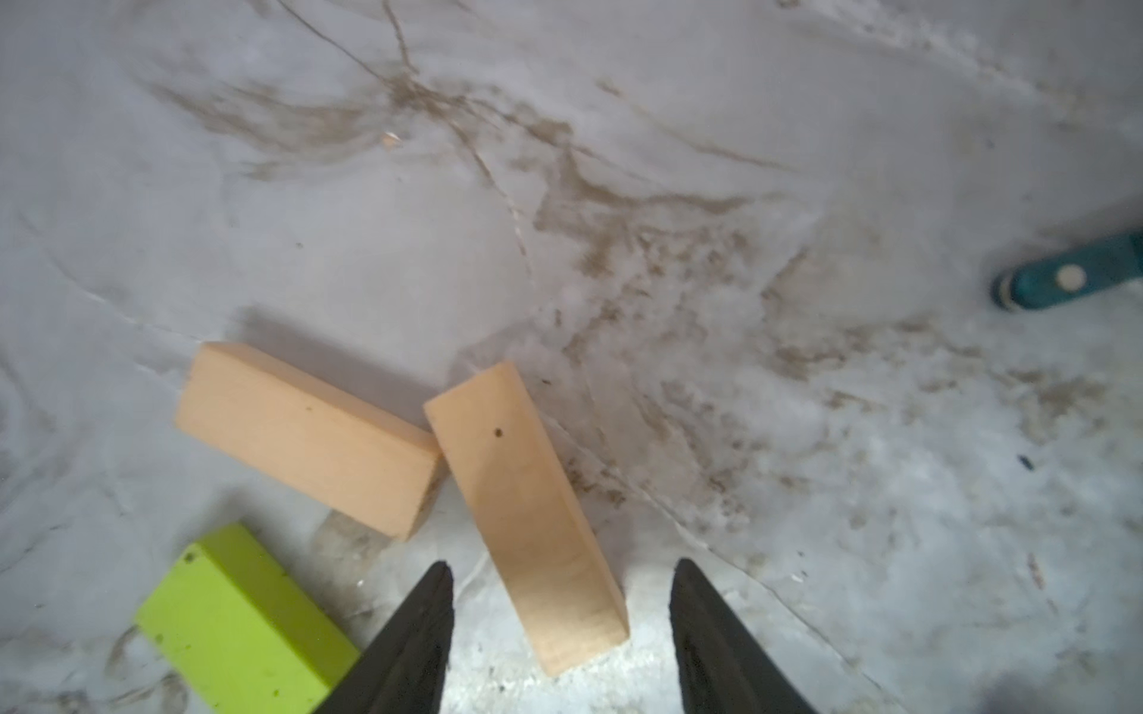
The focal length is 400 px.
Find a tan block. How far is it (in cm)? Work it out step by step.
Position in the image: (526, 494)
Edge pixels: (466, 380), (594, 657)
Span in pixels = √((594 - 466)² + (657 - 380)²) = 305 px
Real span ≈ 7.5 cm
Depth = focal length · real span / span in pixels = 400 · 7.5 / 305 = 9.8 cm
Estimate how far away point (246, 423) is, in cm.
11.2
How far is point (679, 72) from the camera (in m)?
0.116
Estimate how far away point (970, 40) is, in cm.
11.0
